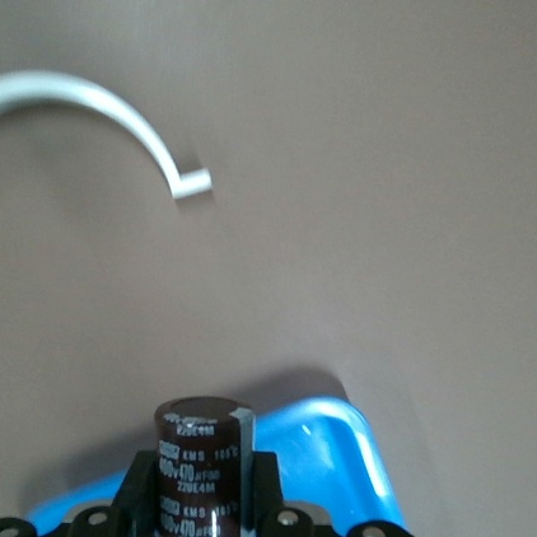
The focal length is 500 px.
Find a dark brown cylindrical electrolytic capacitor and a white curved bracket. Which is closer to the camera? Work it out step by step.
Dark brown cylindrical electrolytic capacitor: pixel (204, 533), depth ≈ 13.9 cm
White curved bracket: pixel (0, 94), depth ≈ 27.9 cm
Comparison: 13.9 < 27.9
Closer to the camera: dark brown cylindrical electrolytic capacitor
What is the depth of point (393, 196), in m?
0.336
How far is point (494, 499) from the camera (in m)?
0.408
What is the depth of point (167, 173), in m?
0.296
